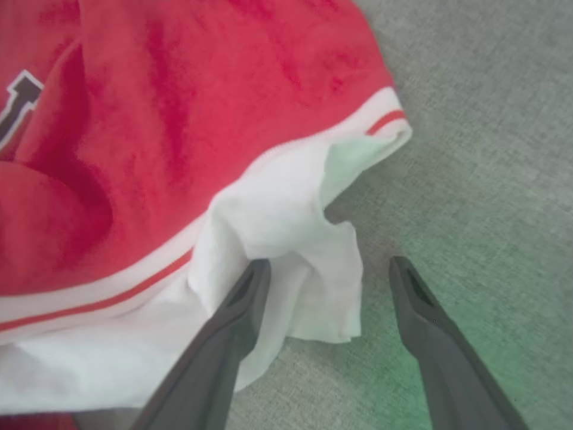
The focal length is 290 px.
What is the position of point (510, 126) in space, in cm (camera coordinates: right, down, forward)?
(8.9, -3.5, 10.7)

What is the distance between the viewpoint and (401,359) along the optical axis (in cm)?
11.4

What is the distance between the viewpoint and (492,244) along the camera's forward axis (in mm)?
106

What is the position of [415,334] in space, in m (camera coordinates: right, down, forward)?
(0.035, 0.033, 0.078)

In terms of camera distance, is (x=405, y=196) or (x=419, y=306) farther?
(x=405, y=196)

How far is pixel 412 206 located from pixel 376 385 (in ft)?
0.247

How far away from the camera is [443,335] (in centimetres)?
6.8

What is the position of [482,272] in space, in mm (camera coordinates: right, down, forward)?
(77, 22, 107)

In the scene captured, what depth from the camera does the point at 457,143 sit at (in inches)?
4.37

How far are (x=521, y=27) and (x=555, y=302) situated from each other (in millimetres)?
112

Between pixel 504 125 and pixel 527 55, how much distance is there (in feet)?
0.104

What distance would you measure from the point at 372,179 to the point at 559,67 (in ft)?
0.288

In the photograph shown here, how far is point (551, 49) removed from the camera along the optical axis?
104 mm

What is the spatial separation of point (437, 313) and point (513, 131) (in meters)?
0.084

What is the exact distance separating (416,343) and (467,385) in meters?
0.020

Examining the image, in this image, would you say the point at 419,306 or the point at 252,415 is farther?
the point at 252,415

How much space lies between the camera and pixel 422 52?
0.116m

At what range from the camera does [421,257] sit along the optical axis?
113mm

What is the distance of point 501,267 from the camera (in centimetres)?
10.5

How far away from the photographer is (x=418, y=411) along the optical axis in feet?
0.372
